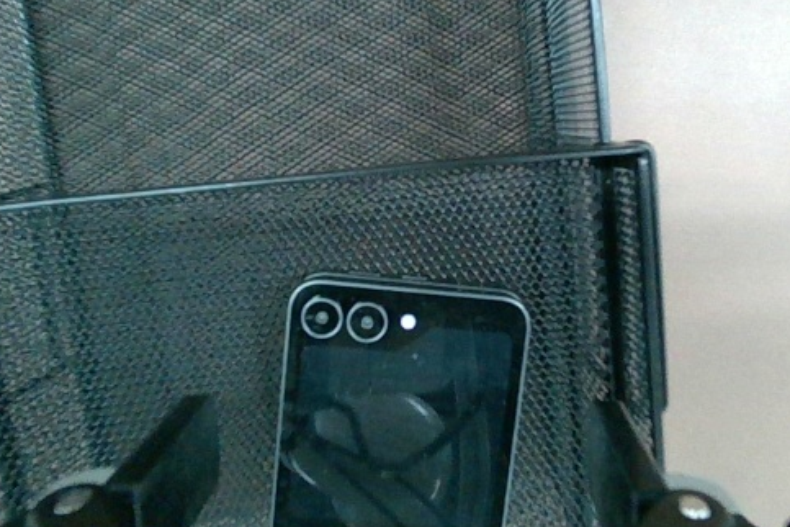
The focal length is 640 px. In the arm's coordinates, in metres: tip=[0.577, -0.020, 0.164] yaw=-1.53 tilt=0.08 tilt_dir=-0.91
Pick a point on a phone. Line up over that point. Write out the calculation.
Phone: pixel (401, 401)
Where the gripper would land: (408, 383)
Gap right in the picture ≈ -0.001 m
Gap up in the picture ≈ -0.006 m
Picture right, in the arm's axes = (cos(yaw), sin(yaw)) = (cos(-1.53), sin(-1.53)) = (0.041, -0.999)
Picture up, in the arm's axes = (-sin(yaw), cos(yaw)) = (0.999, 0.041)
Move = gap right · picture right + gap up · picture up = -0.001 · (0.041, -0.999) + (-0.006) · (0.999, 0.041) = (-0.006, 0.001) m
New position = tip + move = (0.577, -0.020) + (-0.006, 0.001) = (0.571, -0.019) m
Length of the move = √((-0.006)² + 0.001²) = 0.006 m
Lined up already (within 0.02 m)? 0.006 < 0.02, so yes
